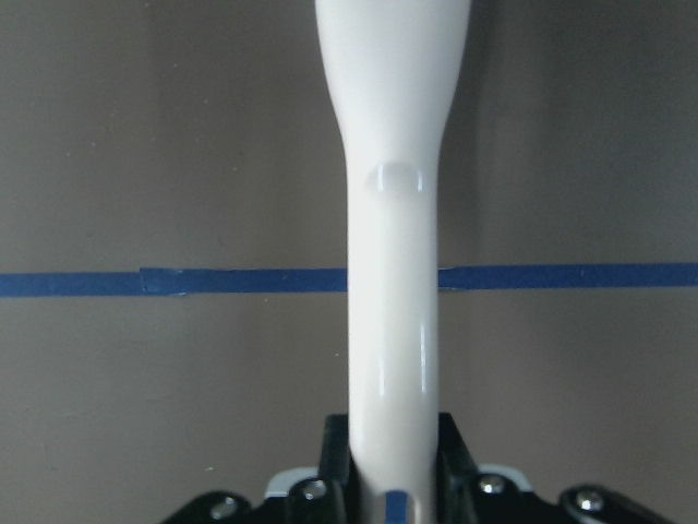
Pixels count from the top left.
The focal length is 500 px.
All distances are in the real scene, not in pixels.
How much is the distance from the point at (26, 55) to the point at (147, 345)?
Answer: ~11.4 centimetres
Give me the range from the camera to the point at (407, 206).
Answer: ~12.5 centimetres
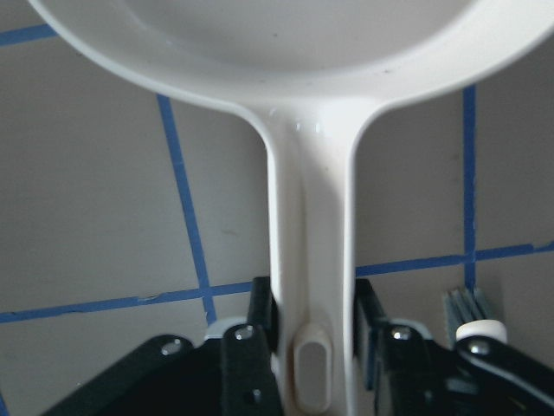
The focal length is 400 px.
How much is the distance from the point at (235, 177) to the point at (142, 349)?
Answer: ~24.0 centimetres
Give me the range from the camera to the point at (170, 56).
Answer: ~18.0 centimetres
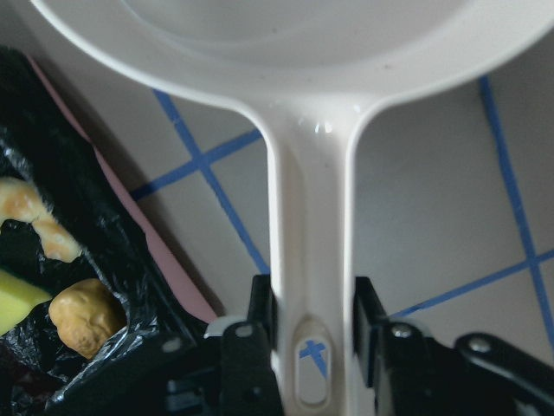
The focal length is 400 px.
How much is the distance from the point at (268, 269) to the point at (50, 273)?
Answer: ~18.6 centimetres
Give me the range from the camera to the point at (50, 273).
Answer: ~33.4 centimetres
